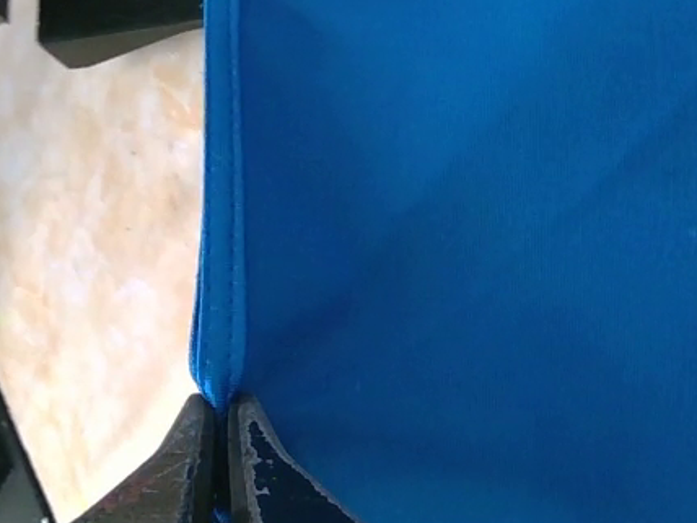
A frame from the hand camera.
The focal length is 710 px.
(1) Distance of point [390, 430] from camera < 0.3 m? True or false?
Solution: True.
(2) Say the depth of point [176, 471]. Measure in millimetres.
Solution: 94 mm.
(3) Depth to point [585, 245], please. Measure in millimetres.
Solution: 162 mm.
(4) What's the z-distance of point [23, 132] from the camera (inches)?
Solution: 12 in.
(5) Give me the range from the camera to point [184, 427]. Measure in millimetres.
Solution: 116 mm.
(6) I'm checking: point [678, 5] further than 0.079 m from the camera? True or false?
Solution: True.
